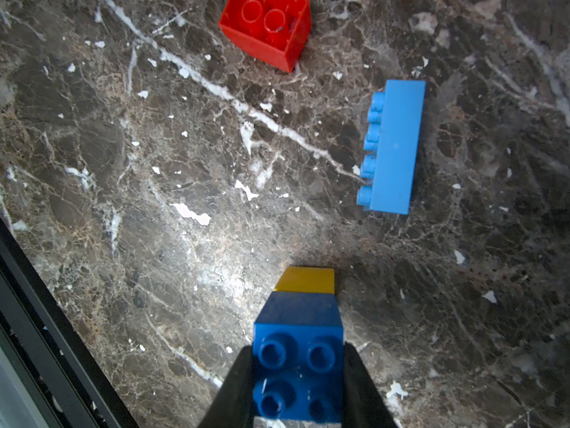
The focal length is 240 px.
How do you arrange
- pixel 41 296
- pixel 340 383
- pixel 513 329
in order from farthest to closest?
pixel 41 296 → pixel 513 329 → pixel 340 383

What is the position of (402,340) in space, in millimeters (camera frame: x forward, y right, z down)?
(150, 76, 76)

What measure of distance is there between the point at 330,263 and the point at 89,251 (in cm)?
19.1

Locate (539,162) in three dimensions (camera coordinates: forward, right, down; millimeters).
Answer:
(136, 150, -28)

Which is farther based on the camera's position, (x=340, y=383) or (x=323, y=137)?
(x=323, y=137)

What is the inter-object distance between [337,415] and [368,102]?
0.156 metres

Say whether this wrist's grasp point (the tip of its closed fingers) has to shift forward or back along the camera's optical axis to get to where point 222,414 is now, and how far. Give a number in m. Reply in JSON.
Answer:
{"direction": "back", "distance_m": 0.034}

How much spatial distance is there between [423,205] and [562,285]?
88 mm

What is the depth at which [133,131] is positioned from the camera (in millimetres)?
190

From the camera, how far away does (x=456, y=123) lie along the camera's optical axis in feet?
0.476

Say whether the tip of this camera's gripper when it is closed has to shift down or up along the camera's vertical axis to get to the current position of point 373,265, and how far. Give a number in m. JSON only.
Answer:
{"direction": "up", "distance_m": 0.021}

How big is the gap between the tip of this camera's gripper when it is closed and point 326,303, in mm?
23

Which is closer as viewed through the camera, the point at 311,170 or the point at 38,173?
the point at 311,170

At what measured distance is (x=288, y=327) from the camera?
0.082 meters

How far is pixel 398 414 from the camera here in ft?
0.493

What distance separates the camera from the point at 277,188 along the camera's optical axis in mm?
167

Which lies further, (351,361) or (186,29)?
(186,29)

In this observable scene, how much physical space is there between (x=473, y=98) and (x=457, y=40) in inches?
1.38

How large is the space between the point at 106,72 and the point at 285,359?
23.4cm

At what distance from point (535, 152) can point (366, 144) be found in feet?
0.332

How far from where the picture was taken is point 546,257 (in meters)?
0.135

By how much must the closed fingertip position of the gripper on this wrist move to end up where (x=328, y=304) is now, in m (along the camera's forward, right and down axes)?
(0.006, 0.015, -0.017)

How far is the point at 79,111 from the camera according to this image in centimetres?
20.0

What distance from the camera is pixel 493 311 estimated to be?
0.140m

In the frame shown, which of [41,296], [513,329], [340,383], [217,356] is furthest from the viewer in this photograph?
[41,296]

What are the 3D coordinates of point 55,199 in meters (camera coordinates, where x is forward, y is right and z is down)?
(0.204, -0.188, -0.011)

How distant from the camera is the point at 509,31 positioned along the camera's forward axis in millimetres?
140
